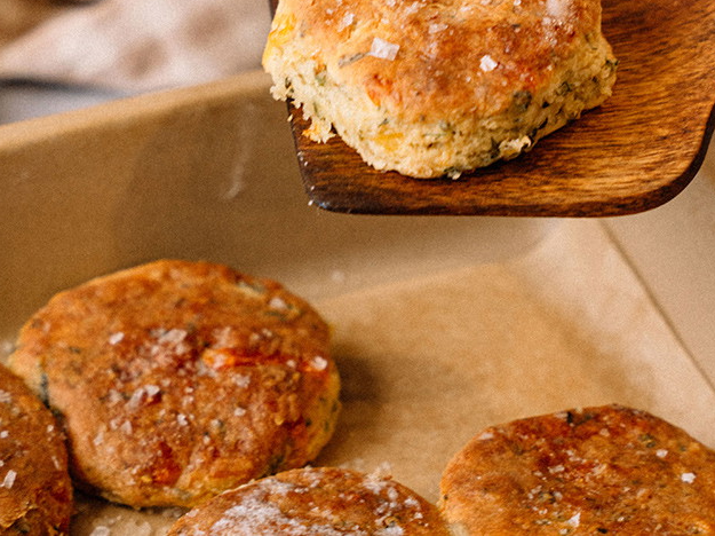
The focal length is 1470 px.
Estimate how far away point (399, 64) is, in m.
0.290
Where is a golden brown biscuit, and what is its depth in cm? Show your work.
Location: (438, 39)
Endpoints: (270, 32), (606, 42)
Apparent span = √((606 - 270)² + (42 - 32)²) = 336 px
Real span ≈ 6.8 cm
Distance = focal length × real span / apparent span = 1470 × 6.8 / 336 = 29.8 cm
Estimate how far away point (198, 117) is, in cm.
38.4
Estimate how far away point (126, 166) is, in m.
0.384
